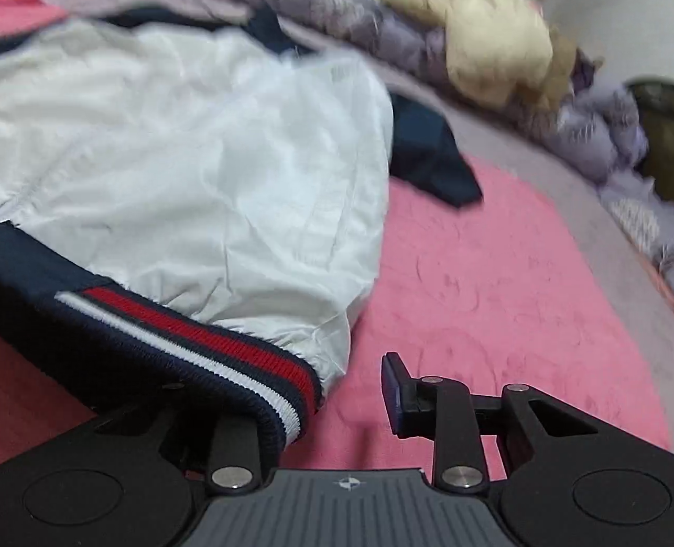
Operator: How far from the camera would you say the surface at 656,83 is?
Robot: 102.8 cm
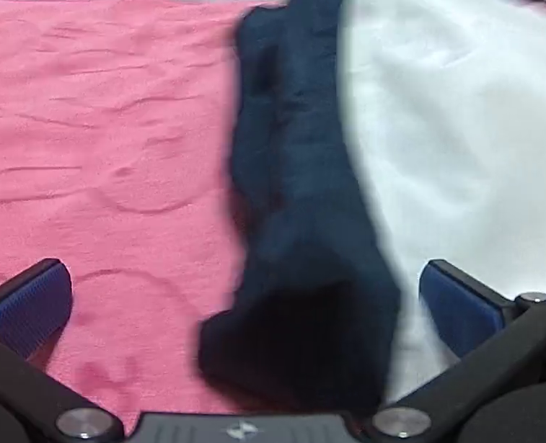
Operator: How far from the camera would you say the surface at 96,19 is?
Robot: 30.3 cm
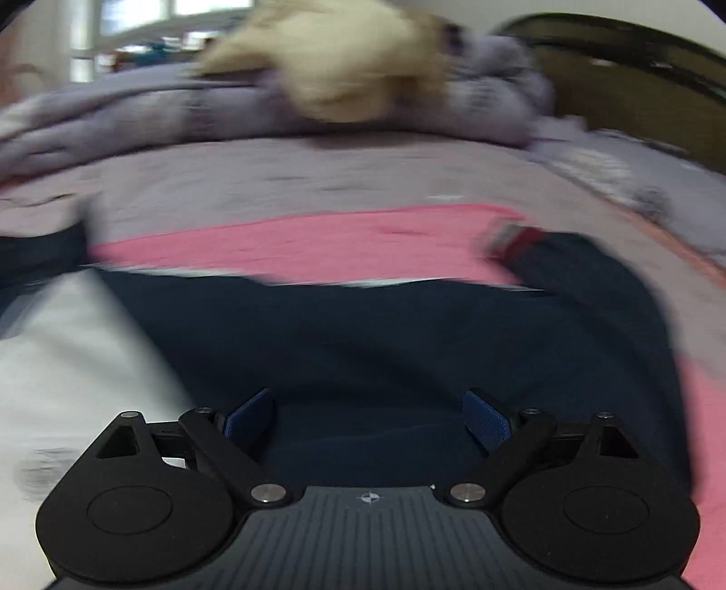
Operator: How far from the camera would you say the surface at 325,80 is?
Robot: 46.7 cm
